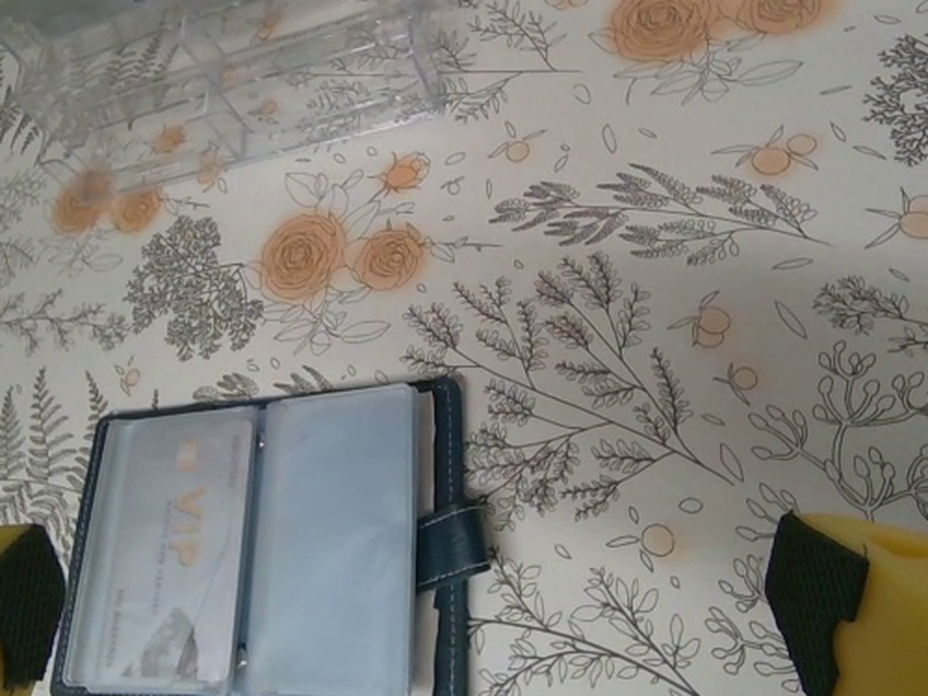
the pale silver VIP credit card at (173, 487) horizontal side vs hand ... Left
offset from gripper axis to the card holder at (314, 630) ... 0.030 meters to the left and 0.122 meters down
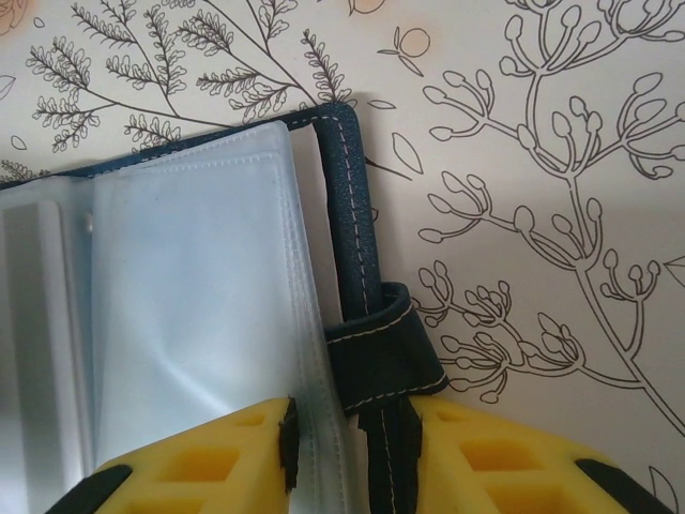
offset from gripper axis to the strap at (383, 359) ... 0.007 meters to the right and 0.016 meters up
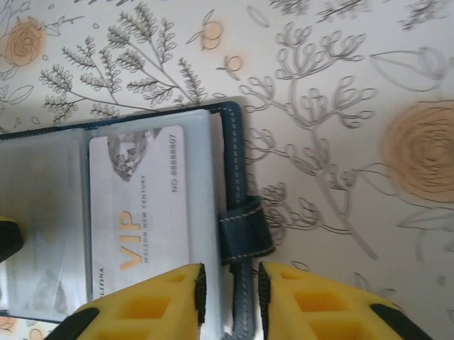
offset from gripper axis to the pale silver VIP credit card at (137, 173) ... 0.042 meters to the left and 0.017 meters up
